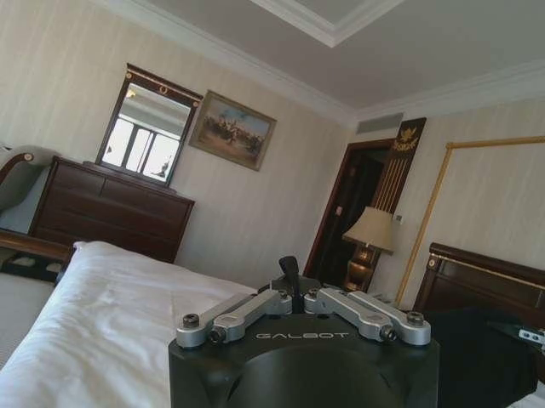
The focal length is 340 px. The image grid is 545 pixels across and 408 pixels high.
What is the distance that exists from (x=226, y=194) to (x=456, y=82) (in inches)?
92.60

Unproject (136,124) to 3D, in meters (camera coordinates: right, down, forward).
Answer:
(-1.314, -0.806, 3.188)

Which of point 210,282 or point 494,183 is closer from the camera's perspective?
point 210,282

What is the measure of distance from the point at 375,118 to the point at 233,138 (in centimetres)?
156.3

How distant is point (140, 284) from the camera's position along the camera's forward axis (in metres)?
1.175

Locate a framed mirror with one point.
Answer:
[143, 127]

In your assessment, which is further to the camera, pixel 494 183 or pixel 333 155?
pixel 333 155

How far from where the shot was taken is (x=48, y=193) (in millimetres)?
2629

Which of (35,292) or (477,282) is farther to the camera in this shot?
(477,282)

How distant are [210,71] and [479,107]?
8.059 ft

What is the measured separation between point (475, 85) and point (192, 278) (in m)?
2.559

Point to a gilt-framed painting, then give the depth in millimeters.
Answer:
[232, 129], 3544 millimeters

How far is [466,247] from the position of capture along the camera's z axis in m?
2.244

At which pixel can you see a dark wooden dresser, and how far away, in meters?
(103,208), 2.779 meters

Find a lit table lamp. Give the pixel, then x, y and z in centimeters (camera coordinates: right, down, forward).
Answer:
[368, 234], at (73.9, 20.0, 264.9)

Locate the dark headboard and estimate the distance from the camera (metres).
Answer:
(490, 281), 2.002 metres

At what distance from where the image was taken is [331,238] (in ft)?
12.908

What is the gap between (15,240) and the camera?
4.408 ft

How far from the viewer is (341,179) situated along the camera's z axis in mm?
3934

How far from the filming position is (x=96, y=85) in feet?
10.119

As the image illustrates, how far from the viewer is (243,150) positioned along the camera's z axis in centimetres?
362.1

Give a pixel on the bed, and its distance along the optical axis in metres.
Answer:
(103, 315), 0.880 metres

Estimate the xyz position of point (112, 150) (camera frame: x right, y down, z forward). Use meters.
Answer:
(-1.520, -0.555, 3.142)
